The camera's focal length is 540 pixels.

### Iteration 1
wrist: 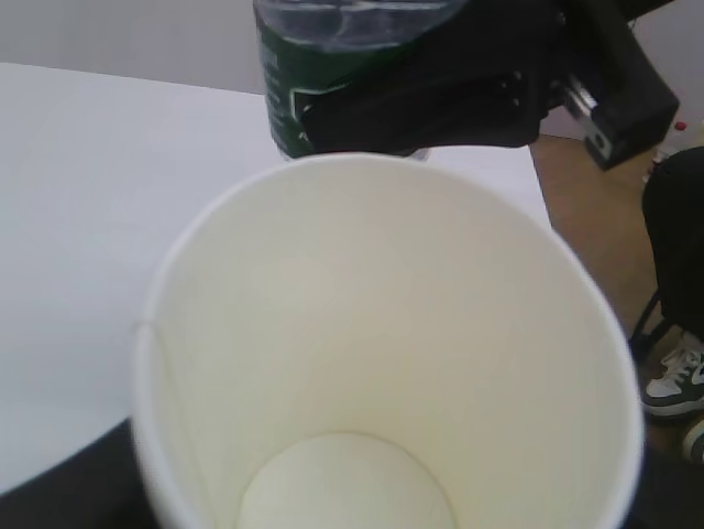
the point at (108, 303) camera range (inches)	11
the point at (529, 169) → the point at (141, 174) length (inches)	12
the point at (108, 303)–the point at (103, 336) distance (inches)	1
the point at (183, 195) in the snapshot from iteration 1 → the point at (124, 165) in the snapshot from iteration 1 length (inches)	2

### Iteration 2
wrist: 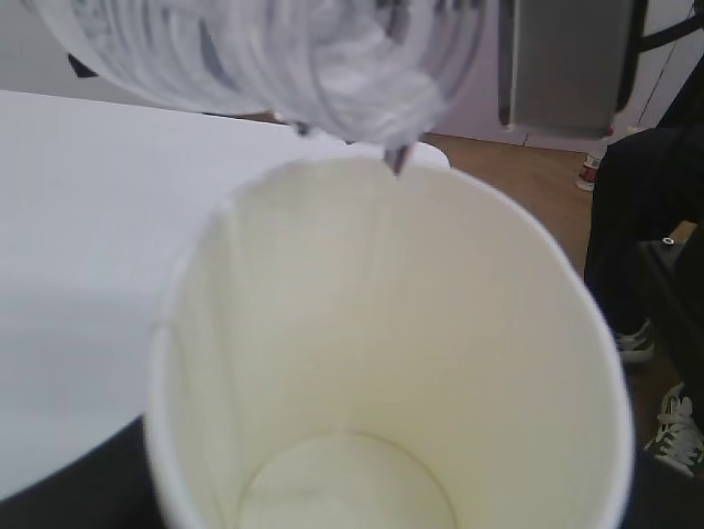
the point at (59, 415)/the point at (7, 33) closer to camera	point at (59, 415)
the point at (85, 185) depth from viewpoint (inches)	15

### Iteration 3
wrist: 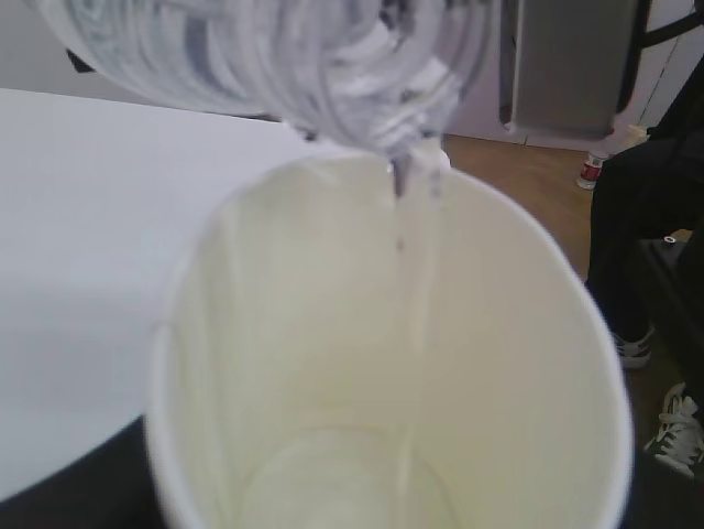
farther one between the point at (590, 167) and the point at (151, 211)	point at (590, 167)
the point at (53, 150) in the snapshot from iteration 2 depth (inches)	16
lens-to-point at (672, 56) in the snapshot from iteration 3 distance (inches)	79
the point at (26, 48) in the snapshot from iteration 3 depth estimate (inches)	32
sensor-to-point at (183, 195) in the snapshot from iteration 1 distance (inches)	15
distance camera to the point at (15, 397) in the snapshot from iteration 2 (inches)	10
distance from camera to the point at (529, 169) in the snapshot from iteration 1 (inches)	17
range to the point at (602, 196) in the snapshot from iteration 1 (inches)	73
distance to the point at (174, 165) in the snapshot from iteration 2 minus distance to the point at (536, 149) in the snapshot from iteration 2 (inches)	-71
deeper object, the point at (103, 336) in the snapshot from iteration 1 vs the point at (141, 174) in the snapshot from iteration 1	point at (141, 174) in the snapshot from iteration 1
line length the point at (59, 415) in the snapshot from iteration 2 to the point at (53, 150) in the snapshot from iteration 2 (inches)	10
